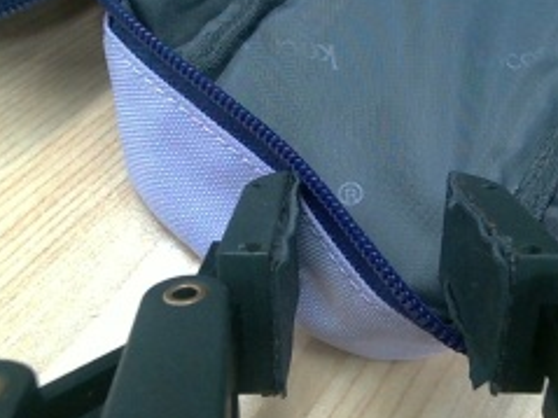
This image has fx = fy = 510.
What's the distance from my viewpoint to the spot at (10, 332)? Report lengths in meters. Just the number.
0.121
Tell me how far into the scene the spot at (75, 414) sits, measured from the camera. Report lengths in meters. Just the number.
0.067
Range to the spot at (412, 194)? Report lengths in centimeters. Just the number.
11.1
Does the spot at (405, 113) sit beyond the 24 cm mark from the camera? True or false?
false
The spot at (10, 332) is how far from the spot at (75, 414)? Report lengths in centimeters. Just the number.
6.3
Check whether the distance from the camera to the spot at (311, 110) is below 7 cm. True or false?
false
